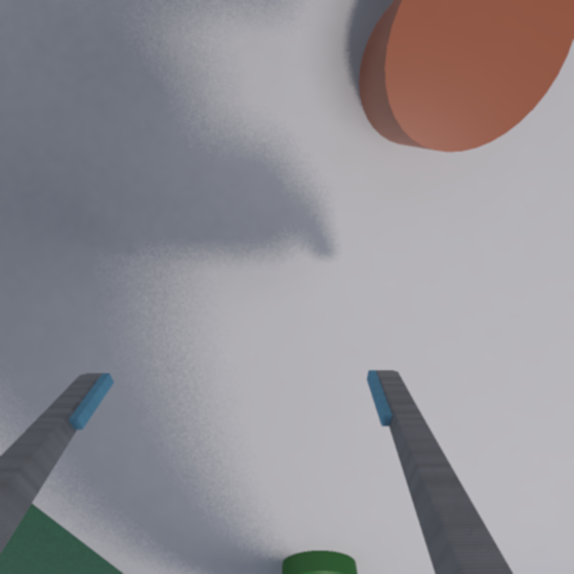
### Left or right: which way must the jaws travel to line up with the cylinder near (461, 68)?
right

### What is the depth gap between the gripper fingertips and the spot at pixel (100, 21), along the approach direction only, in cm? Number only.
6.4

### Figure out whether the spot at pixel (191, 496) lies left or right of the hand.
left

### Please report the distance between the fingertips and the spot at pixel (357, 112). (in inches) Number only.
4.1

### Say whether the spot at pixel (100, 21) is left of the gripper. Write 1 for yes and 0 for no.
1

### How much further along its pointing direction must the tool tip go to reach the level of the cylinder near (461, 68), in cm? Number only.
3.1

